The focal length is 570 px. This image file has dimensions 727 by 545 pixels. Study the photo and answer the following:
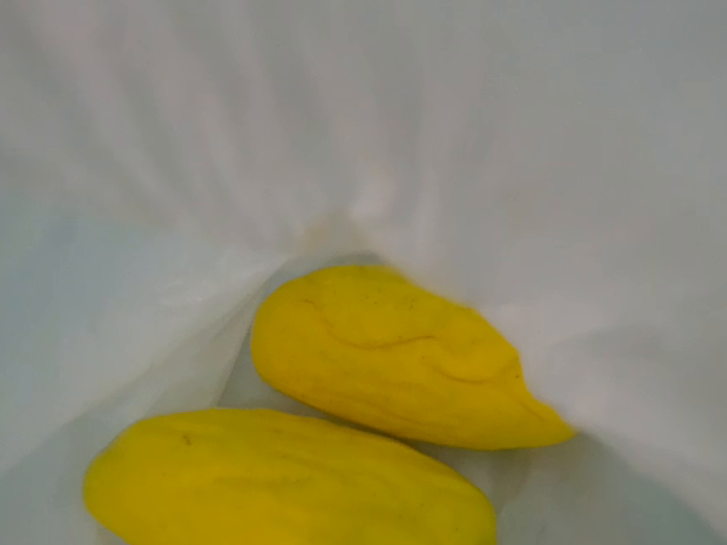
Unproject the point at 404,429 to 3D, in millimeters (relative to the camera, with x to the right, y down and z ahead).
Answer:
(13, 43, 162)

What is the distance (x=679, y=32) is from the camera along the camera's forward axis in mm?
225

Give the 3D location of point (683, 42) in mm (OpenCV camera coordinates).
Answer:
(127, -83, 222)

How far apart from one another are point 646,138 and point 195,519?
197mm

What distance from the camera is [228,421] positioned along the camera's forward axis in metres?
0.17

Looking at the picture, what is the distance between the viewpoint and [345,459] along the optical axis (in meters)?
0.16

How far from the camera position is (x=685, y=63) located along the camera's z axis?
0.22 metres

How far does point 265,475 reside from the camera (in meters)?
0.15

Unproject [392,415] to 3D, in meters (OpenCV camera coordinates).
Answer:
(0.009, 0.039, 0.161)

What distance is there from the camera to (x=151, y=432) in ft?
0.55

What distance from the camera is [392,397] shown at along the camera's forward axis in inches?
6.32

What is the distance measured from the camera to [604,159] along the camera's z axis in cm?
21.5

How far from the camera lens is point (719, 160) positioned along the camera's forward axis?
7.78 inches
